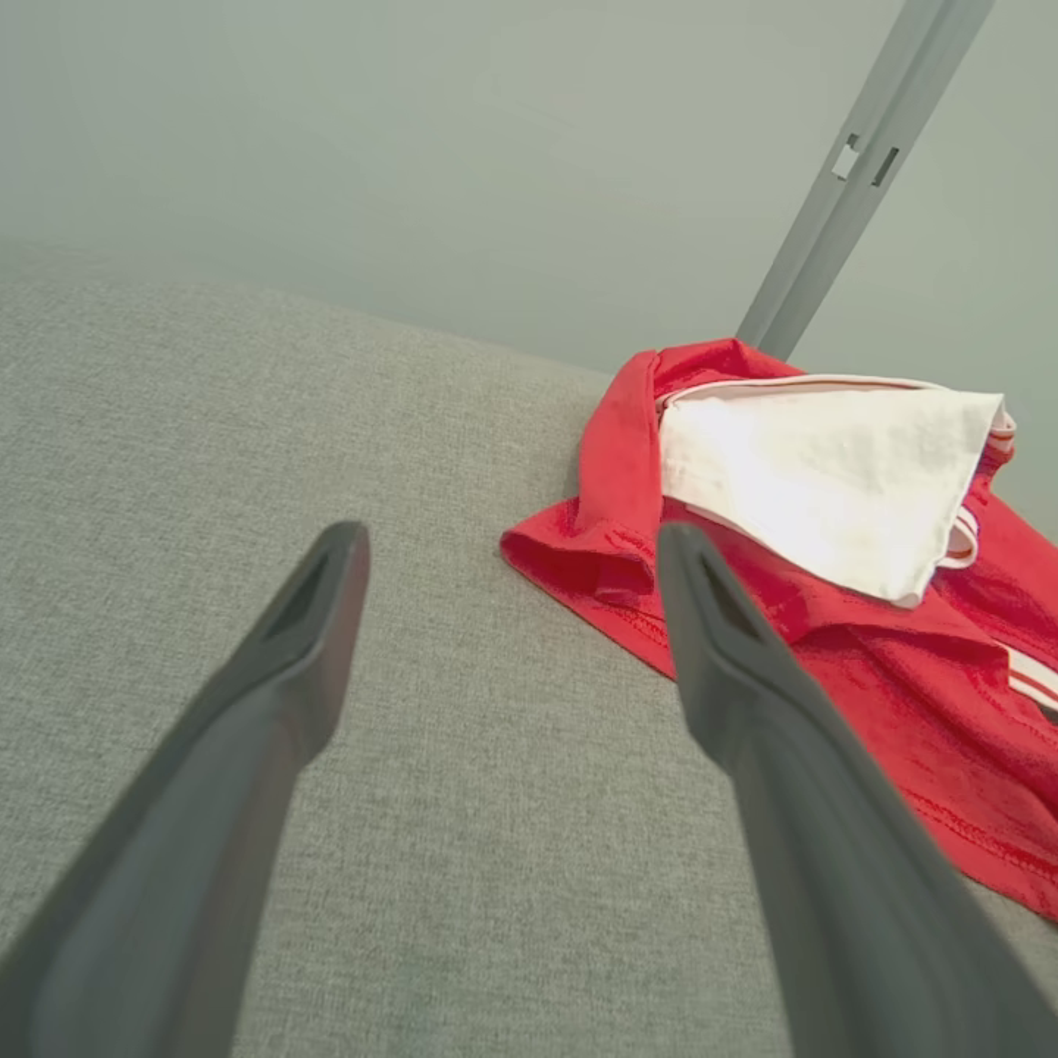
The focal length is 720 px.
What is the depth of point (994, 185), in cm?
61.5
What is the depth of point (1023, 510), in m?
0.431
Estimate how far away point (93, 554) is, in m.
0.226
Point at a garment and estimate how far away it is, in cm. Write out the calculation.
Position in the image: (826, 460)
Edge pixels: (662, 453), (961, 502)
Size in pixels = √((961 − 662)² + (502 − 453)²) = 303 px
Real size ≈ 11.3 cm
Distance from the camera = focal length × real size ÷ size in pixels = 720 × 11.3 ÷ 303 = 26.9 cm
